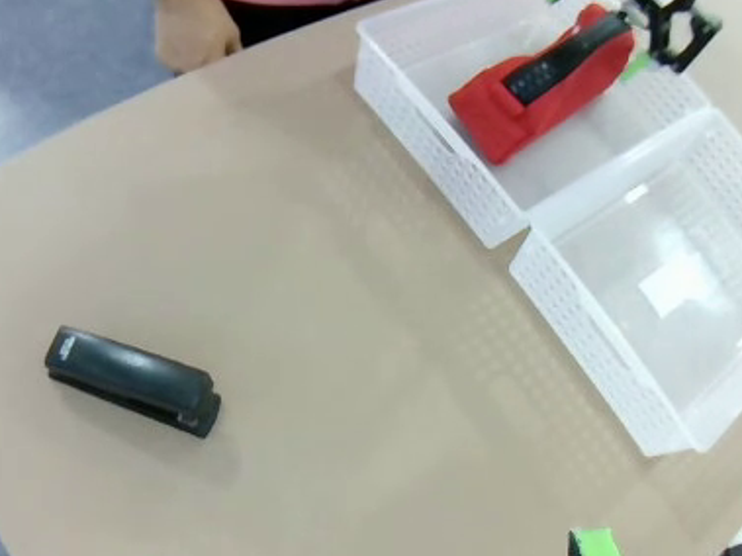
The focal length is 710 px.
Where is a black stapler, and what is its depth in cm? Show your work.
Location: (161, 388)
Endpoints: (51, 346), (218, 410)
Span in pixels = √((218 - 51)² + (410 - 346)²) = 179 px
Actual span ≈ 11.9 cm
Depth = focal length · actual span / span in pixels = 710 · 11.9 / 179 = 47.2 cm
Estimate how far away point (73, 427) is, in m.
0.469
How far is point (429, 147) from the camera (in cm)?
54.8
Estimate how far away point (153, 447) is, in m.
0.475
